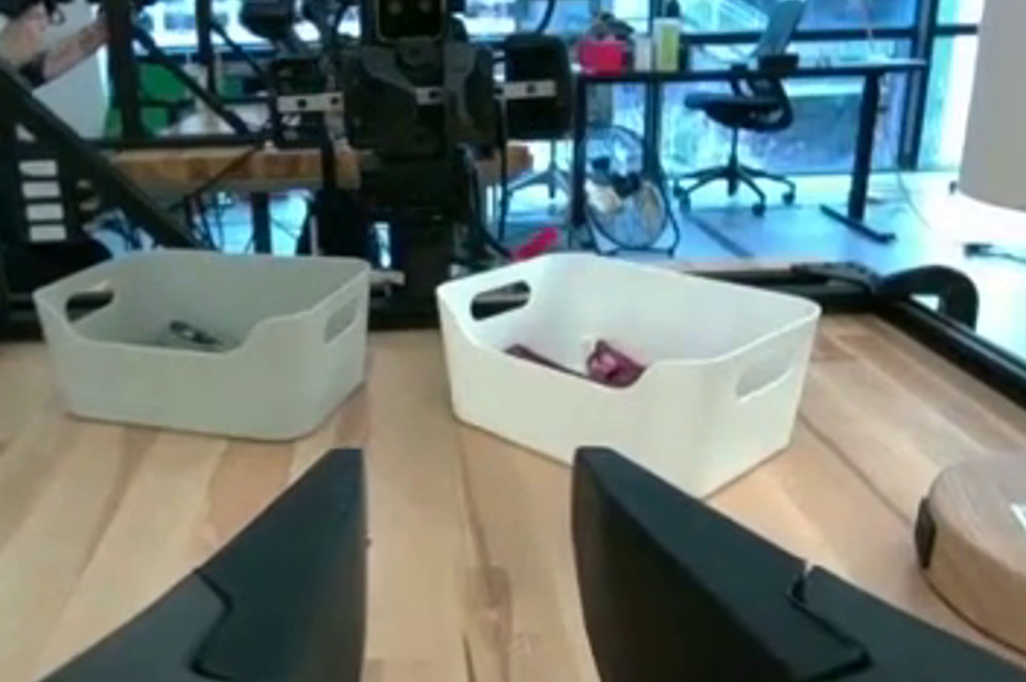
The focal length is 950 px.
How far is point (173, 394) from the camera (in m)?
0.574
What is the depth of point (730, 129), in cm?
442.3
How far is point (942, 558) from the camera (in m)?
0.398
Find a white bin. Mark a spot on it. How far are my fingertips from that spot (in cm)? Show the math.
Where the fingertips would meet: pixel (491, 500), depth ≈ 10.9 cm
White bin: pixel (718, 421), depth ≈ 45.8 cm
Ahead = object depth - fingertip depth = 45.8 - 10.9 = 34.9 cm
Right of the fingertips ≈ 14.3 cm
Down from the fingertips ≈ 2.1 cm
Straight-line distance = √(ahead² + right² + down²) = √(34.9² + 14.3² + 2.1²) = 37.8 cm
